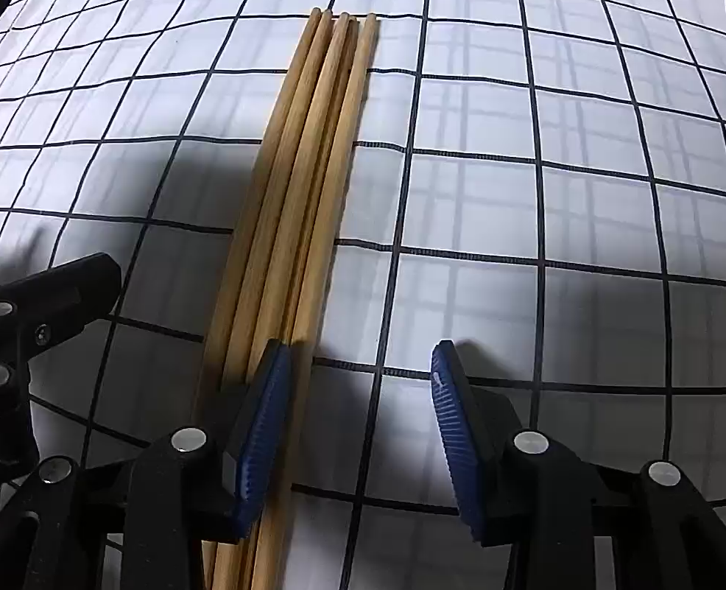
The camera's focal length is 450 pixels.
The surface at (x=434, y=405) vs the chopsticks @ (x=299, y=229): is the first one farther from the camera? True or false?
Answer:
false
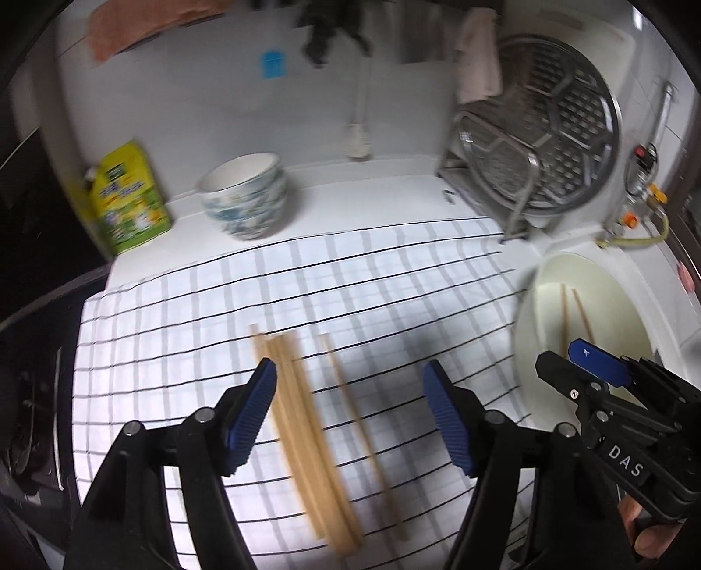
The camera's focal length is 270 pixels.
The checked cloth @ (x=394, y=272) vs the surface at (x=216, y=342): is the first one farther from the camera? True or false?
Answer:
true
